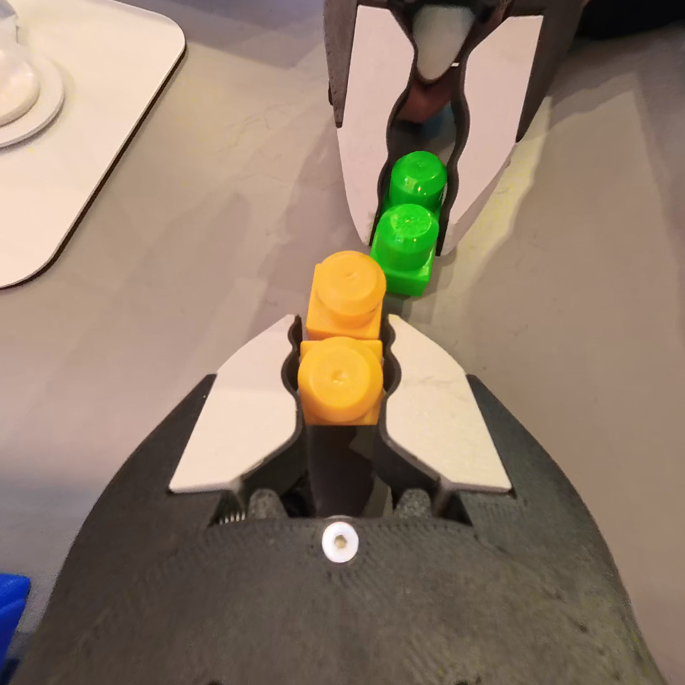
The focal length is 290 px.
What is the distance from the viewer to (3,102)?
0.17 m

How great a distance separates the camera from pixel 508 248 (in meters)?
0.18

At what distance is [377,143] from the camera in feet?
0.44

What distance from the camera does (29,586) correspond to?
0.12 m

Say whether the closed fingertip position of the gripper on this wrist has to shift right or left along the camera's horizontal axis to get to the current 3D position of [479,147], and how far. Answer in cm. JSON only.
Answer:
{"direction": "right", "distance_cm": 6.2}

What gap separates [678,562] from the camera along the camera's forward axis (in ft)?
0.47

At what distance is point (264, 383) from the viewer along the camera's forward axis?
0.09 m

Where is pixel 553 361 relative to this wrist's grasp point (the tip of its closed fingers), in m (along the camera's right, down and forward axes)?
(0.122, 0.021, 0.024)

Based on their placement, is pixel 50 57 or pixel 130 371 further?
pixel 50 57

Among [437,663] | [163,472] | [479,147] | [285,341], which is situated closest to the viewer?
[437,663]

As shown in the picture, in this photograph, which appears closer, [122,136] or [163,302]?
[163,302]

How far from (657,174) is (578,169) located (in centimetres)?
6.3

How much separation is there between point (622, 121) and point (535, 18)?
19.2cm

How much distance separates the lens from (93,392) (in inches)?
5.56

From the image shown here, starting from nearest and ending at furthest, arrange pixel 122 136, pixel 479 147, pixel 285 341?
pixel 285 341 → pixel 479 147 → pixel 122 136

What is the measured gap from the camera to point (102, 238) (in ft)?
0.54

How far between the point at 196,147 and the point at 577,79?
0.30 m

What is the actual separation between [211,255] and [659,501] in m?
0.28

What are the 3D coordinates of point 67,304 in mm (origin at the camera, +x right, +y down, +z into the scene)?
(-145, -20, 152)

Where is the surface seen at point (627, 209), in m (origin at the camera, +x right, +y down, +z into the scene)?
(0.200, -0.093, 0.202)

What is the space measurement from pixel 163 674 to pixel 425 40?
21.6 cm

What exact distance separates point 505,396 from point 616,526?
80 mm

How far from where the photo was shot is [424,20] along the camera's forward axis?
0.13 m

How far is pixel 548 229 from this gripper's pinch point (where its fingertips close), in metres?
0.16

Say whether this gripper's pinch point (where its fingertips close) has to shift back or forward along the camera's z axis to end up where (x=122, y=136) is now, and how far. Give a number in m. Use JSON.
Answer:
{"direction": "forward", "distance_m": 0.036}

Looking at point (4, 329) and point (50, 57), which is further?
point (50, 57)

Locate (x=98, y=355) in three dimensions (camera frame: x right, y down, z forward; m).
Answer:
(-0.124, 0.006, 0.146)
